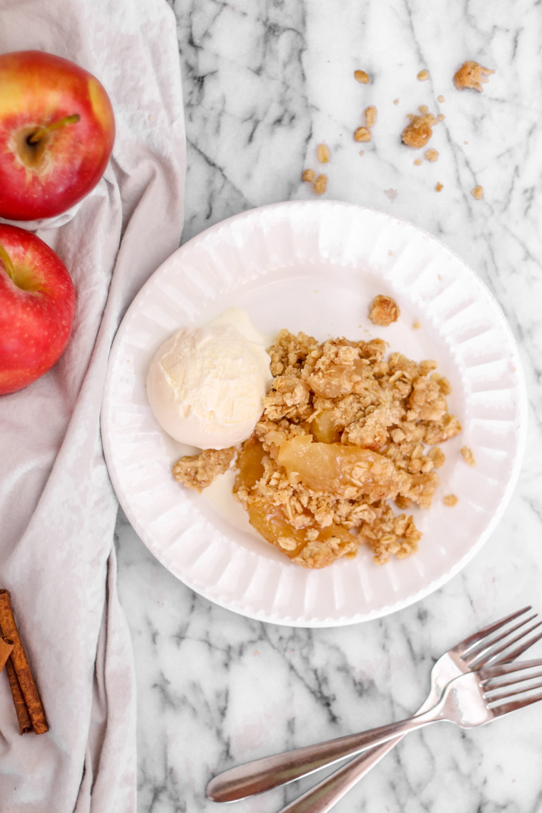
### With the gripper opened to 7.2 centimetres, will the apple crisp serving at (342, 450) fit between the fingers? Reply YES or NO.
NO

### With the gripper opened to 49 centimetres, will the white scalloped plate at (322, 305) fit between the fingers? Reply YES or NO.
YES

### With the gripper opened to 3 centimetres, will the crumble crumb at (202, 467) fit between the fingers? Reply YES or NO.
YES

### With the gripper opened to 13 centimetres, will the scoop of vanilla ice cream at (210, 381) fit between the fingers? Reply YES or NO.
YES

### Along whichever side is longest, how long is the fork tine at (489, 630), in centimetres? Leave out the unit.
4.3

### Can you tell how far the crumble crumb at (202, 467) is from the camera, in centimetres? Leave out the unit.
45.4

